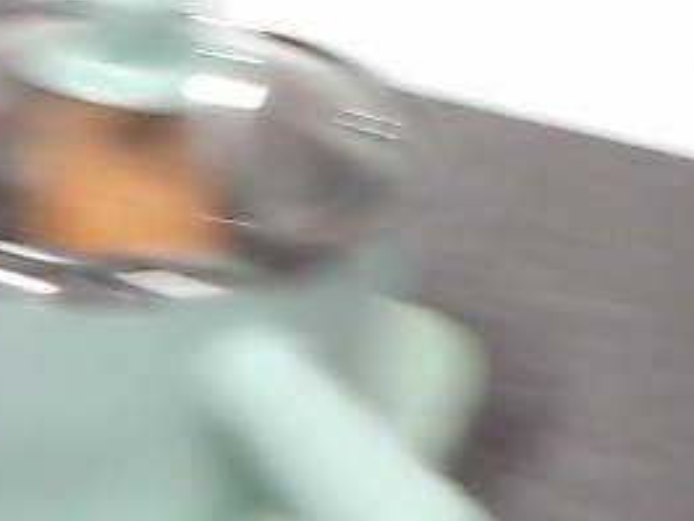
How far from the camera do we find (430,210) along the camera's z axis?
2.023ft

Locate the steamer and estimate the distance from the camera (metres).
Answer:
(85, 383), 0.283 metres

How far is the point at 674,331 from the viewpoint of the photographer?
20.90 inches

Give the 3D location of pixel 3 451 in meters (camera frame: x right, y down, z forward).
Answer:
(-0.083, 0.047, 0.298)

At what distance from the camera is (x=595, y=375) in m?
0.497

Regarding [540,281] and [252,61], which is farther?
[540,281]

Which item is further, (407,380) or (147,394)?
(407,380)

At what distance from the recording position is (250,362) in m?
0.285

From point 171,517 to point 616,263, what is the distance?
1.103ft

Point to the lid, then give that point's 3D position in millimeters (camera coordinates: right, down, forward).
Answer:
[127, 121], at (-58, -36, 330)

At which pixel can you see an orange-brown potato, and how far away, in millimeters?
[116, 184], 329 millimeters

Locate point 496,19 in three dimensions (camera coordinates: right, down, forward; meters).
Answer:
(0.090, -0.143, 0.720)

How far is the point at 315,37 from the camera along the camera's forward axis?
776mm

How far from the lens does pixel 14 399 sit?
28.9 cm

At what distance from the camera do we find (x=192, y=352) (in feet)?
0.925

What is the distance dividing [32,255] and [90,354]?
0.025m

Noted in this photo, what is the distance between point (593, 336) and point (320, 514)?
29.7 cm

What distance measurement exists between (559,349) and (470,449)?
8.5 cm

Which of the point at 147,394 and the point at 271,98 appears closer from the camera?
the point at 147,394

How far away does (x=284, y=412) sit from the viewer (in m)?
0.275
